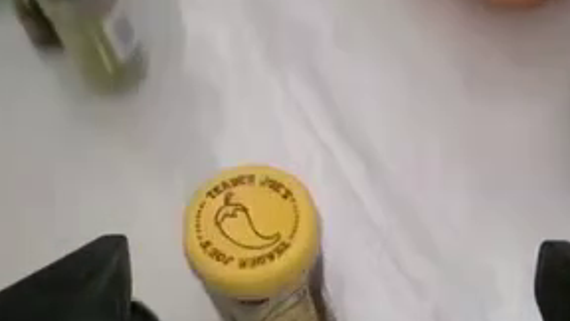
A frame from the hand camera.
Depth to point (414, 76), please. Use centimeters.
Approximately 39.5 cm

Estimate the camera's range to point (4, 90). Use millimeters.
Approximately 434 mm

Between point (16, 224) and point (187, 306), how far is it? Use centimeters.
Approximately 12.0 cm

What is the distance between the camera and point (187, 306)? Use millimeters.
Approximately 325 mm

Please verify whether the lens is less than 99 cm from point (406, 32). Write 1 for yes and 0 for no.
1

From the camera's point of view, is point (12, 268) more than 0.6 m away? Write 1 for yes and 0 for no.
0

